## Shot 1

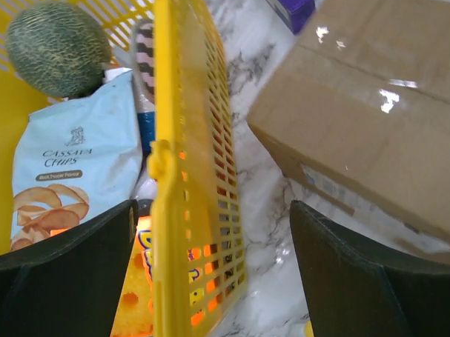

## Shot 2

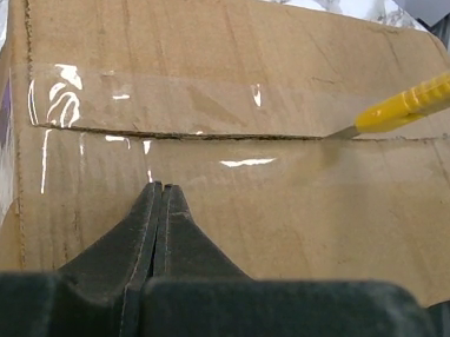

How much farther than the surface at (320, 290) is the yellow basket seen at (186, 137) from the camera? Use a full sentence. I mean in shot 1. The distance from the camera to the yellow basket seen at (186, 137) exceeds that to the surface at (320, 290) by 12.7 cm.
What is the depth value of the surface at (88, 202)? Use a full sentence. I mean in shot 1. Relative to the camera, the surface at (88, 202) sits at a depth of 32.1 cm.
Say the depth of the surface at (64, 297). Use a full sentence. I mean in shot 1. The z-distance from the camera to the surface at (64, 297) is 8.3 cm.
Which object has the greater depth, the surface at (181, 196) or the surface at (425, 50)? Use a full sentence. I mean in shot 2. As for the surface at (181, 196) and the surface at (425, 50), the farther away is the surface at (425, 50).
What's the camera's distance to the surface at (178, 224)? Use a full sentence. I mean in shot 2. Measured from the camera, the surface at (178, 224) is 10.7 cm away.
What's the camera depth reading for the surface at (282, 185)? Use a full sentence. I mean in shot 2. The range from the camera to the surface at (282, 185) is 17.7 cm.
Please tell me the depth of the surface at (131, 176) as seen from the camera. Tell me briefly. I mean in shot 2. The surface at (131, 176) sits 14.7 cm from the camera.
